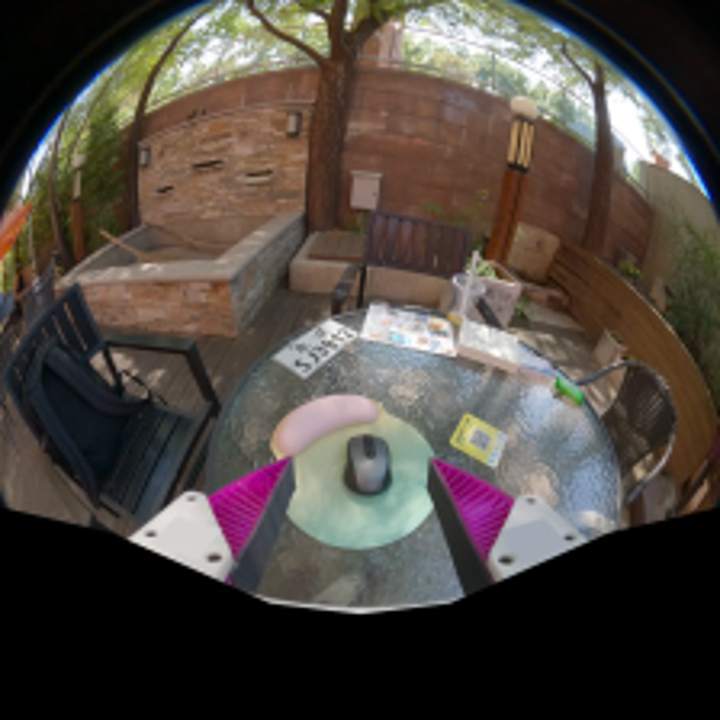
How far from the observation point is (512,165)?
1.58m

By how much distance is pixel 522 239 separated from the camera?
2.90 metres

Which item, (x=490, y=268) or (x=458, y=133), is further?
(x=458, y=133)

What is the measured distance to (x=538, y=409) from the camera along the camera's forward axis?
488 mm

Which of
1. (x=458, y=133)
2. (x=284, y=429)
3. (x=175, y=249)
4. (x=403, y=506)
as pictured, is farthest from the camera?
(x=175, y=249)

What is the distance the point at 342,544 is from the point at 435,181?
3.56 meters

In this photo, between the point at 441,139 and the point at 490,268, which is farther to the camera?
the point at 441,139

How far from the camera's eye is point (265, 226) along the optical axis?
229.9cm

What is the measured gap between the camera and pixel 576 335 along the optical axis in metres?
2.35

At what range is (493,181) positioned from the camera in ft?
8.79

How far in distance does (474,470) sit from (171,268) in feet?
6.57

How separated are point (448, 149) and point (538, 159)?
1266 millimetres

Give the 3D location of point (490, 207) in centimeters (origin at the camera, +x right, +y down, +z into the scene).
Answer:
(164.2, -192.0, 290.3)

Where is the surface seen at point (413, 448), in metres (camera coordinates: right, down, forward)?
(0.079, 0.133, 0.401)

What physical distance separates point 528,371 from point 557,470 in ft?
0.85

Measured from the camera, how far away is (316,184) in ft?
8.51

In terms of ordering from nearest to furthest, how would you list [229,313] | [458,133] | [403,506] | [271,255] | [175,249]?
[403,506] < [229,313] < [271,255] < [458,133] < [175,249]

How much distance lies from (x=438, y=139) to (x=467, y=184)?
67.7cm

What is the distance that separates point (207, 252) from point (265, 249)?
1.73m

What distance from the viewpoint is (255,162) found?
8.083 ft

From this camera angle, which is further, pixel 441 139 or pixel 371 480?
pixel 441 139

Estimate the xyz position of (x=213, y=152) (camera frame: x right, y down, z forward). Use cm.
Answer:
(-176.9, -248.9, 230.8)

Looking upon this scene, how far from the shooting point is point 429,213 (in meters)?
3.06
